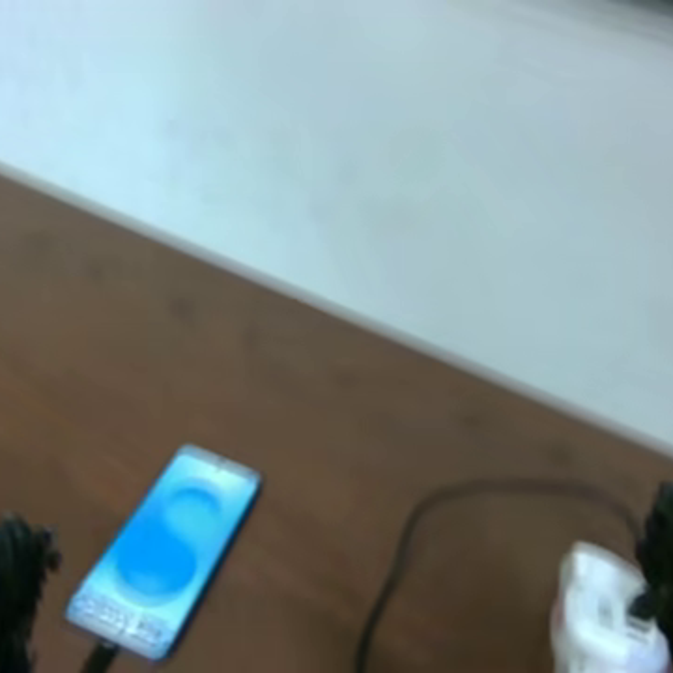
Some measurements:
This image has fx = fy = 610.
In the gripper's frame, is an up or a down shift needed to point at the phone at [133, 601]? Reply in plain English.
Move down.
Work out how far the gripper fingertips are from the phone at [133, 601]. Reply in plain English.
352 millimeters from the fingertips.
